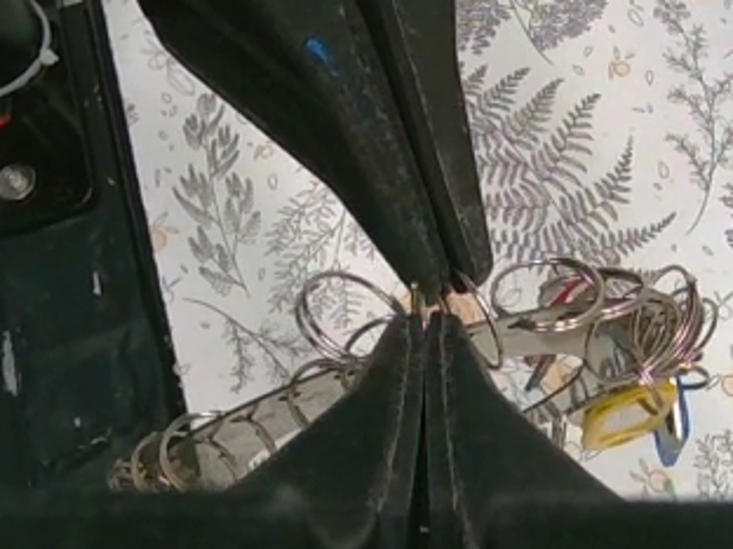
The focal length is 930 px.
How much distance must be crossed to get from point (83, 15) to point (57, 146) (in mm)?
85

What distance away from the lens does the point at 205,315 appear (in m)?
0.423

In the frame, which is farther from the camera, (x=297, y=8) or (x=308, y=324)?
(x=308, y=324)

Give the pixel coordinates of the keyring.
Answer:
[259, 414]

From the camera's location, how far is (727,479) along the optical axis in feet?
1.208

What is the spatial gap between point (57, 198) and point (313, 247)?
4.99 inches

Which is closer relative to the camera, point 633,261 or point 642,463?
point 642,463

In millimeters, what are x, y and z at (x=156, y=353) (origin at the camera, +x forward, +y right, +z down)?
(420, -92, 34)

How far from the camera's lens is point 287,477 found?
8.4 centimetres

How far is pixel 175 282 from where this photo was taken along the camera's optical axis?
43.0cm

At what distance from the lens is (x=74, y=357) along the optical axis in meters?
0.424

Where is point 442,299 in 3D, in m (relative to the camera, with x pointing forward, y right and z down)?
(0.161, 0.013, 0.004)

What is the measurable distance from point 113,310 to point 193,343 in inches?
1.68

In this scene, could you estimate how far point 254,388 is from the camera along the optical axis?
0.408 metres

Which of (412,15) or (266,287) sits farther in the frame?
(266,287)

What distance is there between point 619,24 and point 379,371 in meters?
0.387

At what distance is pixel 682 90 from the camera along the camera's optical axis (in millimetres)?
435

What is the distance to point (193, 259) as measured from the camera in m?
0.434
